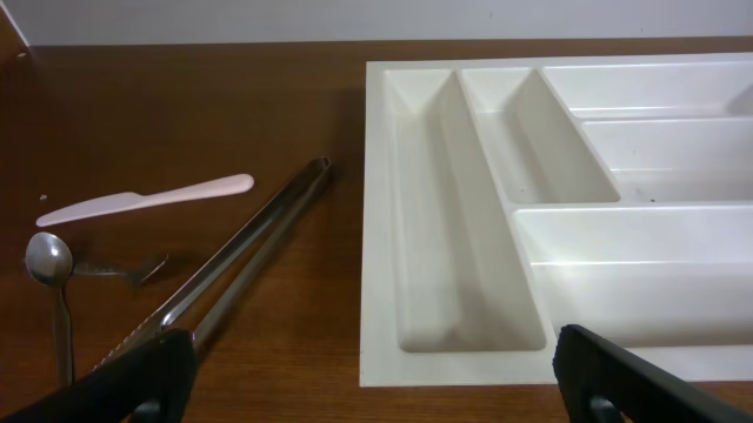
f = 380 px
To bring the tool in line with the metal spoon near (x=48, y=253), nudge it left.
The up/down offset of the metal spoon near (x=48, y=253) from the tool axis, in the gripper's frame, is 2.8 inches down.
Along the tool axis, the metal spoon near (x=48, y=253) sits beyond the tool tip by 6.1 inches.
